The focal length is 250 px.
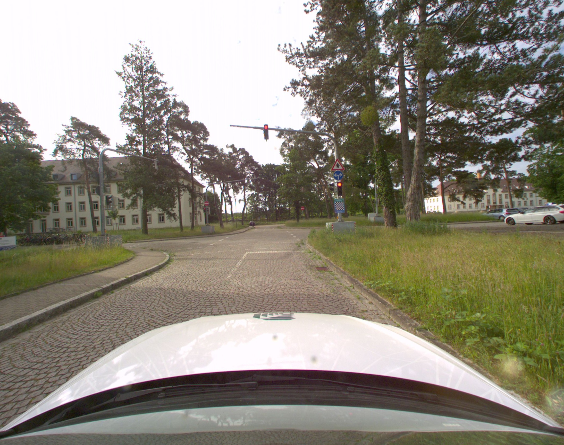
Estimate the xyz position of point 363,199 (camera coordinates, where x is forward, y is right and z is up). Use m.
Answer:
(44.76, 14.19, 4.10)

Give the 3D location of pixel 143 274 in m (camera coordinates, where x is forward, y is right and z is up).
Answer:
(7.86, -4.47, -1.65)

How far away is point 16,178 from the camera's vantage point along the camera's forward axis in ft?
78.1

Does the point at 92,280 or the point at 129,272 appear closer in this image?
the point at 92,280

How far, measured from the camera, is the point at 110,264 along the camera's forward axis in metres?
9.22

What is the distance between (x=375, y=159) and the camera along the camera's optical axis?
53.5ft

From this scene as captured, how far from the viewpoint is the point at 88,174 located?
45257 mm

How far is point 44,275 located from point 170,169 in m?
25.4

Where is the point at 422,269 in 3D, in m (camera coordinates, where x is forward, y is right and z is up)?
(4.27, 2.32, -0.77)

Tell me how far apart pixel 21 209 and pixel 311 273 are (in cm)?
3922

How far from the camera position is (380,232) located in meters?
14.1

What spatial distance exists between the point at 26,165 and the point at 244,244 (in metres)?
28.0

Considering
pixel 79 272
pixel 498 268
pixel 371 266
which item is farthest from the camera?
pixel 79 272

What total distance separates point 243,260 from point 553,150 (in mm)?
86507

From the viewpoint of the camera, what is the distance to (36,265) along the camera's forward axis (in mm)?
8326

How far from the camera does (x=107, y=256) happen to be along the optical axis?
31.9ft

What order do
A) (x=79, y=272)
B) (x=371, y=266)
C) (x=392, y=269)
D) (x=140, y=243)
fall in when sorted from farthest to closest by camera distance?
(x=140, y=243)
(x=79, y=272)
(x=371, y=266)
(x=392, y=269)

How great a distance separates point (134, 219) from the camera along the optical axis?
177 feet

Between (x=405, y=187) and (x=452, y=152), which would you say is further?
(x=452, y=152)

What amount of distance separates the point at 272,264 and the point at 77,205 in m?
63.9

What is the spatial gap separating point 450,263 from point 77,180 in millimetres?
70505

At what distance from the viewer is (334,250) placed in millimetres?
9716
